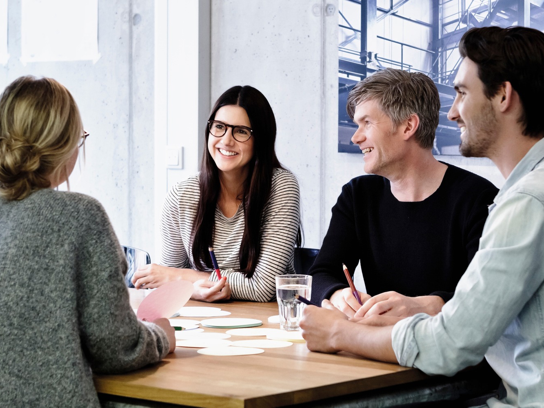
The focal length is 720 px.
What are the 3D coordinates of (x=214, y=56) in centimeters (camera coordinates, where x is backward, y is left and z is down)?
(-419, 33, -86)

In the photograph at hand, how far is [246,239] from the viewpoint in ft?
7.67

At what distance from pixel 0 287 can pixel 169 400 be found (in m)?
0.33

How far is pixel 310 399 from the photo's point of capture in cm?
118

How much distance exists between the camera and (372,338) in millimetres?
1381

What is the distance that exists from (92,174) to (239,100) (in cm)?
235

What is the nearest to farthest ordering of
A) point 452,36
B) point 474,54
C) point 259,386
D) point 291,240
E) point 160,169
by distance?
point 259,386
point 474,54
point 291,240
point 452,36
point 160,169

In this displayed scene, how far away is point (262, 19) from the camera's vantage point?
4.02 metres

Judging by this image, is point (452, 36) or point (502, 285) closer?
point (502, 285)

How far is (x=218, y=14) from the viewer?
13.7 ft

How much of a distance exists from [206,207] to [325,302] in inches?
27.9

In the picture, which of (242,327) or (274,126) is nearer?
(242,327)

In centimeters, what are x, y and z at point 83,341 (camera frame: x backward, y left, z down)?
(-125, 32, 24)

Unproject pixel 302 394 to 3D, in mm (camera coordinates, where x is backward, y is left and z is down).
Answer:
(-1167, -50, 311)

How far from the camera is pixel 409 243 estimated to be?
2047mm

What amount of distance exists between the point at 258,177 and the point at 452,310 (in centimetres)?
127

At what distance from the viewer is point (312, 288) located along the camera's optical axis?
6.69ft

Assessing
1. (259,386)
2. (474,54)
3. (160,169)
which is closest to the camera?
(259,386)

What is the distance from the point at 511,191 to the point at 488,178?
2049mm

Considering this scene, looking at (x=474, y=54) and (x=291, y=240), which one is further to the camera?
(x=291, y=240)

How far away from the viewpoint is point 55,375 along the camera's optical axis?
1184 mm

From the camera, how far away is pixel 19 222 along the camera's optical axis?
1.21 metres

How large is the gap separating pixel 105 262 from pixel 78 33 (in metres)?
3.63
